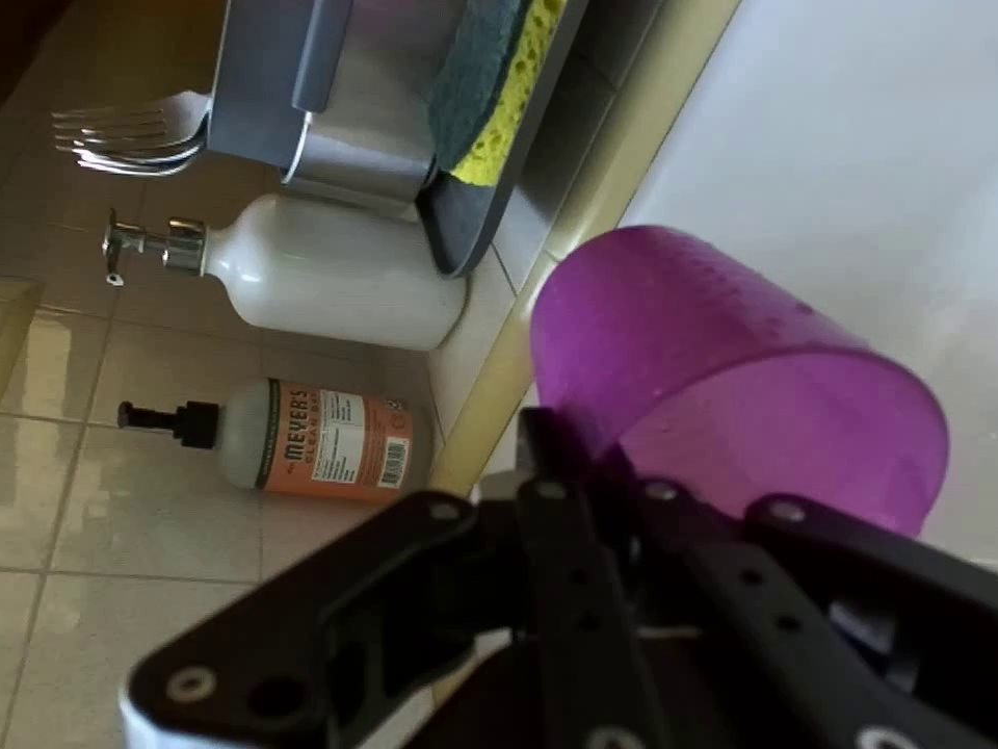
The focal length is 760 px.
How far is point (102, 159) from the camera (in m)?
0.39
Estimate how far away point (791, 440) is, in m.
0.16
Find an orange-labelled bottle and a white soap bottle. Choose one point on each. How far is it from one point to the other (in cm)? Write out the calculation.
Orange-labelled bottle: pixel (329, 442), depth ≈ 45.4 cm
White soap bottle: pixel (345, 274), depth ≈ 43.7 cm
Offset across the image ≈ 9.9 cm
Depth offset = 45.4 - 43.7 = 1.7 cm
Total distance = √(offset across the image² + depth offset²) = √(9.9² + 1.7²) = 10.0 cm
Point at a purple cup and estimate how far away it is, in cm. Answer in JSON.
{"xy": [673, 311], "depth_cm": 14.5}
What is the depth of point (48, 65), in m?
0.77
